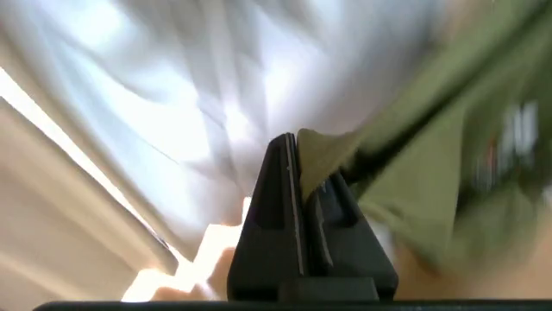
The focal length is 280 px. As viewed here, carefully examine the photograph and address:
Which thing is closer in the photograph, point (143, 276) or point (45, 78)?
point (45, 78)

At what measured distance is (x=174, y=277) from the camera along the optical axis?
0.893 m

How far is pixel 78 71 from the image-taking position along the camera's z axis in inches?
17.78

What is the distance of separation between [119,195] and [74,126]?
181 millimetres

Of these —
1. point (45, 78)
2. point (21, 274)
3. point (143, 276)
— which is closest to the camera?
point (45, 78)

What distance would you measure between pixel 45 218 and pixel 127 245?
0.682ft

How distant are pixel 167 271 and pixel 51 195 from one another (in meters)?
0.450

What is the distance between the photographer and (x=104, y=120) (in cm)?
51.2

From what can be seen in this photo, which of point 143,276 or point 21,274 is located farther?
point 143,276

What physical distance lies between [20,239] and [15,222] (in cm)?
4.8

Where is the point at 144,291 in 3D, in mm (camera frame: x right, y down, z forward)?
(-399, 427, 856)

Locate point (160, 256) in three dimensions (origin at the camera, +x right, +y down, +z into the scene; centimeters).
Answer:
(-32.3, 29.4, 79.7)

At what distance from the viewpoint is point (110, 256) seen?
0.713 m

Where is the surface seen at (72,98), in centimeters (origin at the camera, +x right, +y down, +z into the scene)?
(-34.2, -9.4, 47.0)

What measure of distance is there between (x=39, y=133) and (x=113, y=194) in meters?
0.185

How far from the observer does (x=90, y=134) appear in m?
0.516

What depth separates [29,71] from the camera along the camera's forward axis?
16.47 inches

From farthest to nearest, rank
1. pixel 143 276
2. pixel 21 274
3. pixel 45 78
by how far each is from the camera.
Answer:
pixel 143 276 → pixel 21 274 → pixel 45 78

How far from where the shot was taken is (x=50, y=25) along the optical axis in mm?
395

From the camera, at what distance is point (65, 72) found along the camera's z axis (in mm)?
443

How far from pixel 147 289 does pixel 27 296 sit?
11.95 inches

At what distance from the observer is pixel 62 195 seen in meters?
0.549
